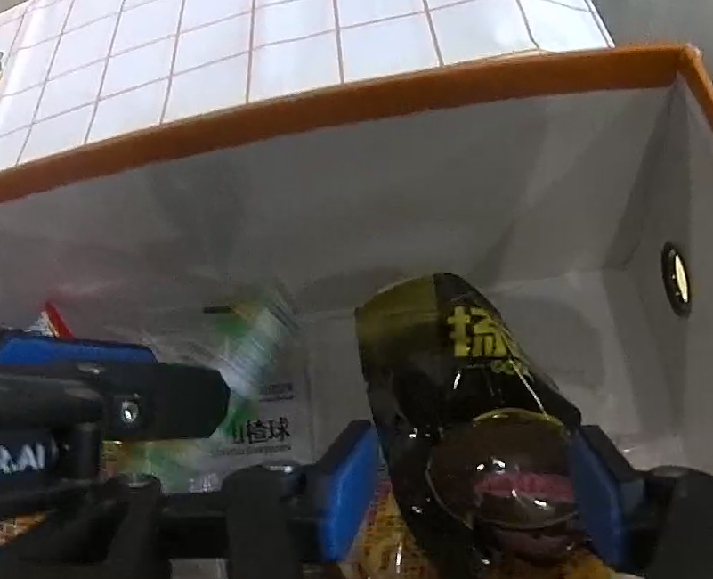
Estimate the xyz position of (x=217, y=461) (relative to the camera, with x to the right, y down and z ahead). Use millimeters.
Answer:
(-46, 55, 207)

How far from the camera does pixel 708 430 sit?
0.570ft

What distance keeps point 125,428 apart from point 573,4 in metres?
0.33

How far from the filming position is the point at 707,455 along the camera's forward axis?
0.585 ft

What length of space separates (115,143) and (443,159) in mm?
89

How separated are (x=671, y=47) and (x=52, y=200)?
175mm

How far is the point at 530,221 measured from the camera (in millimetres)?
208

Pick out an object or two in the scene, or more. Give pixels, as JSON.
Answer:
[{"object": "green tube", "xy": [255, 339]}, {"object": "dark packet", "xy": [470, 383]}]

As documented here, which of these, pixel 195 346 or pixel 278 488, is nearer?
pixel 278 488

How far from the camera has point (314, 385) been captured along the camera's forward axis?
0.24 m

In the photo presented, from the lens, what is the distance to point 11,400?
0.292ft

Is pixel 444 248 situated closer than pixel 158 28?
Yes

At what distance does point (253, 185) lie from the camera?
0.18 m

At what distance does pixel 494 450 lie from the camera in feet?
0.43

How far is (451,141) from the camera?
0.17 meters

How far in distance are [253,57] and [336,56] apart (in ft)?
0.16

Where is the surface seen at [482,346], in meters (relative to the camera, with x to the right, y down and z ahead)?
(0.030, 0.013, 0.156)

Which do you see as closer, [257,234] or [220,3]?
[257,234]
